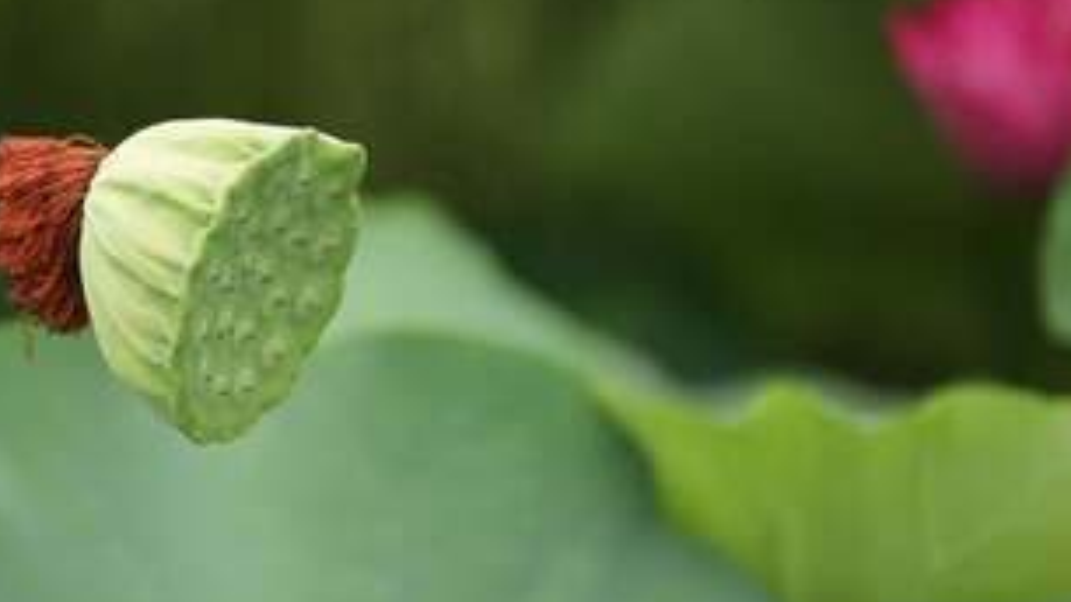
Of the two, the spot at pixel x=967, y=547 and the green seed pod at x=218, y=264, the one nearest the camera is the green seed pod at x=218, y=264.
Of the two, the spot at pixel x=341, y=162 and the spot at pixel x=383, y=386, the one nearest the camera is the spot at pixel x=341, y=162.
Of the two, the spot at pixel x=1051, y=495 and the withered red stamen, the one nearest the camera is the withered red stamen.
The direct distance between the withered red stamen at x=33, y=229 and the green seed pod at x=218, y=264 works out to 0.07 metres.
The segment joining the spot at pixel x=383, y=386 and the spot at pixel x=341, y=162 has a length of 0.35 metres.
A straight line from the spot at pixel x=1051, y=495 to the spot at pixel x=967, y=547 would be 0.03 metres long.
